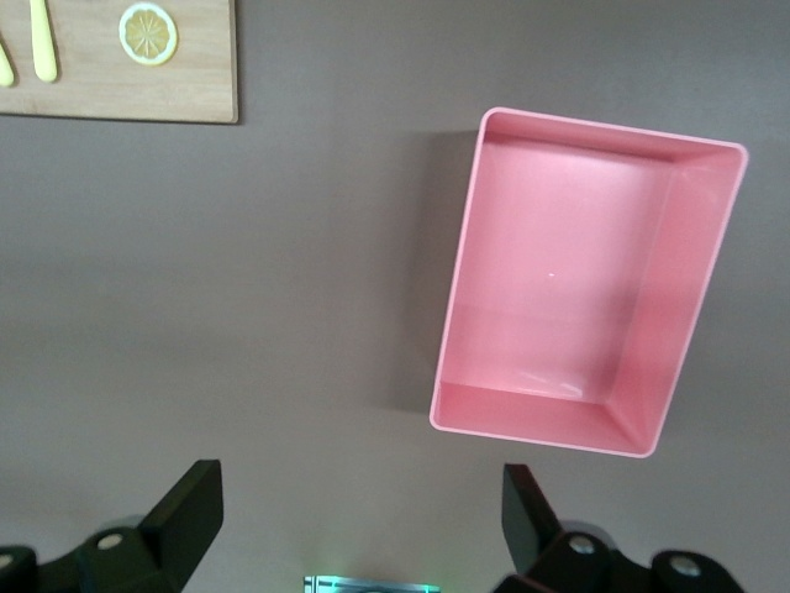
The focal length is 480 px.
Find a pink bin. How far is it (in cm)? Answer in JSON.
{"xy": [596, 221], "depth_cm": 54.0}
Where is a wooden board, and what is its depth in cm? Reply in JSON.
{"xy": [100, 83], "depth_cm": 50.8}
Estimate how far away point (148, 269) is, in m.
0.572
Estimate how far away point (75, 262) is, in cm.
57.3
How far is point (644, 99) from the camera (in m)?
0.506
